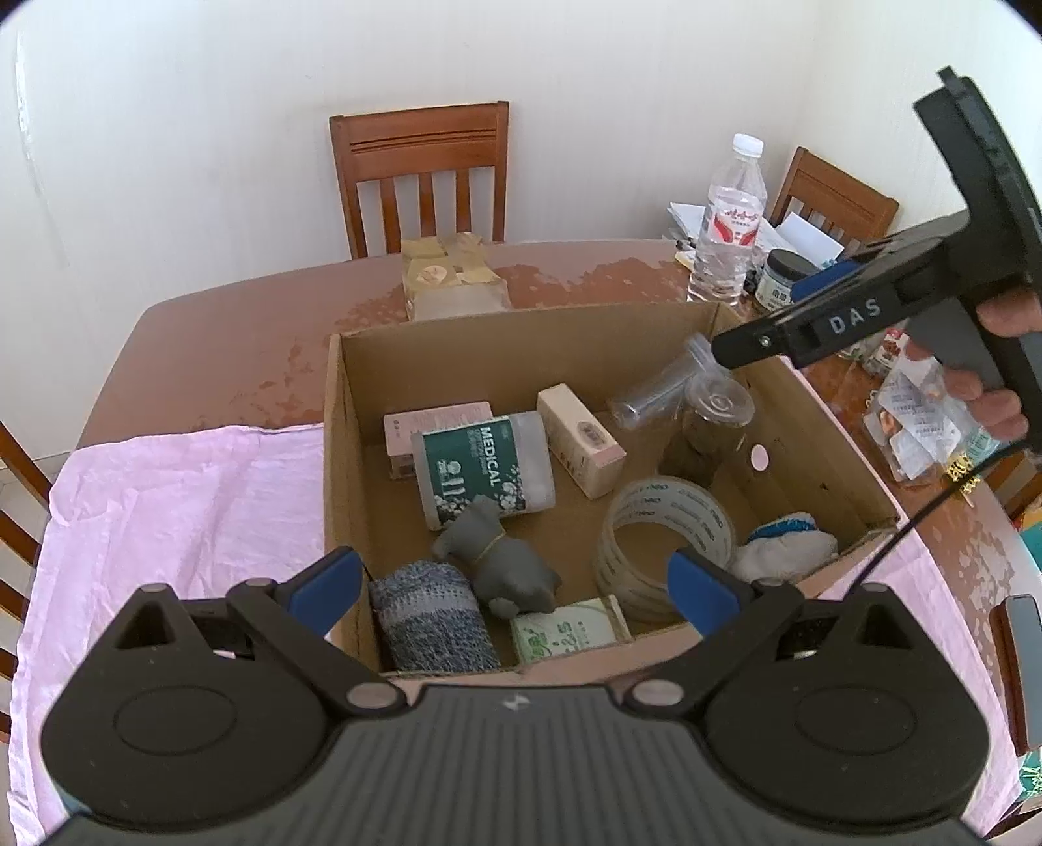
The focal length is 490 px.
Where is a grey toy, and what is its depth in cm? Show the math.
Location: (512, 576)
Endpoints: (455, 519), (547, 612)
Span in pixels = sqrt((547 - 455)**2 + (612 - 519)**2) = 131 px
True span ~ 7.0 cm
Depth = focal length * true span / span in pixels = 490 * 7.0 / 131 = 26.2 cm
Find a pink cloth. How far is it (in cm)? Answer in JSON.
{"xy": [200, 512], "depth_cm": 29.8}
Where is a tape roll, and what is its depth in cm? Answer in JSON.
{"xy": [682, 506], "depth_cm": 29.8}
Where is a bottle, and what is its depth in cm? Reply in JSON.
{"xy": [736, 204], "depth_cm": 41.2}
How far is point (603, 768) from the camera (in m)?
0.045
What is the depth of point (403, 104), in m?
0.828
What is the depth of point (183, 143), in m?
0.709
